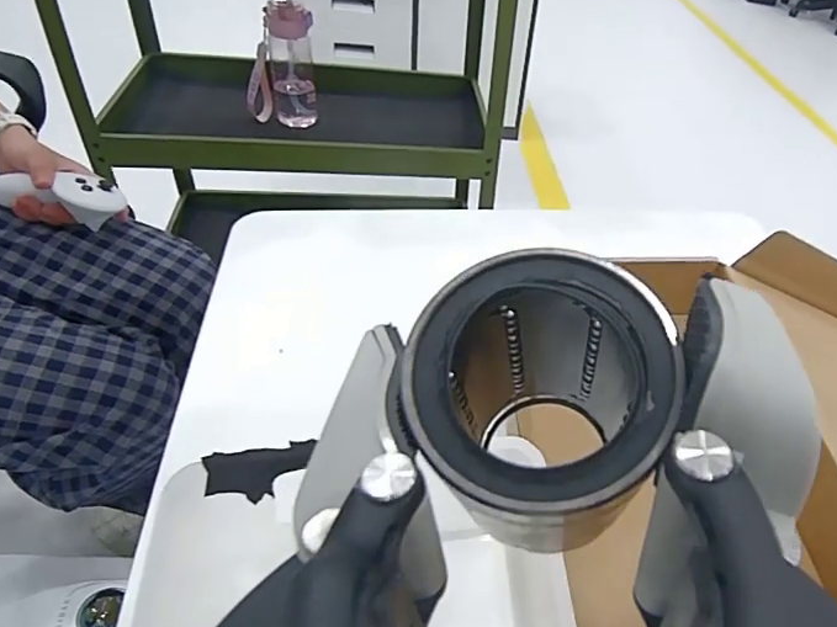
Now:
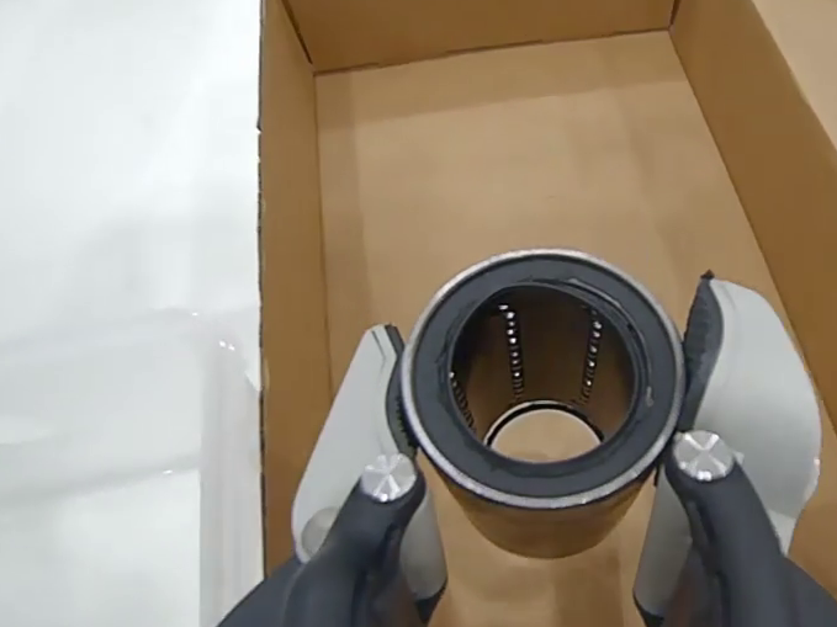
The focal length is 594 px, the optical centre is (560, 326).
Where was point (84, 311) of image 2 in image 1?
hidden
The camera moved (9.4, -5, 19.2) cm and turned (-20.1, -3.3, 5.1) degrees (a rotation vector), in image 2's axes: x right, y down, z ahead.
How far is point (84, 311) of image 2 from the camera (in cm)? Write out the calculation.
Same point in image 1: hidden, so can't triangulate
Estimated depth ~ 26.4 cm
